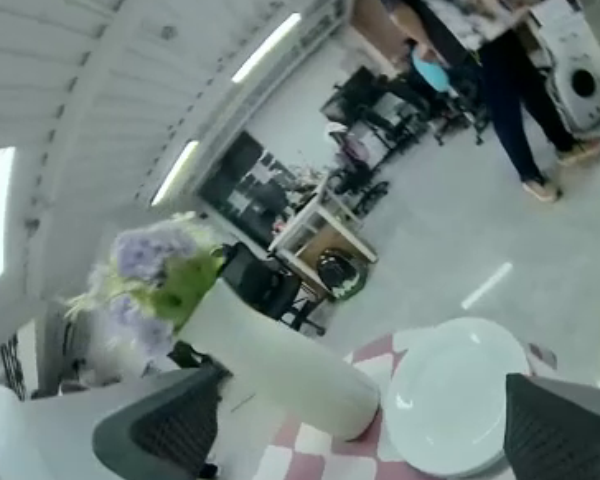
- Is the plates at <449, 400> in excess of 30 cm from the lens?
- nope
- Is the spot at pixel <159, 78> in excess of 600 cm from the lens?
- nope
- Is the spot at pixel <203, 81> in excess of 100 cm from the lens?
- yep
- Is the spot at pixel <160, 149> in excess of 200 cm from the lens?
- yep
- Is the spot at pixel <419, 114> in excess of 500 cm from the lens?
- nope
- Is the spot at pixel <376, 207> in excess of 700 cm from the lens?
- nope
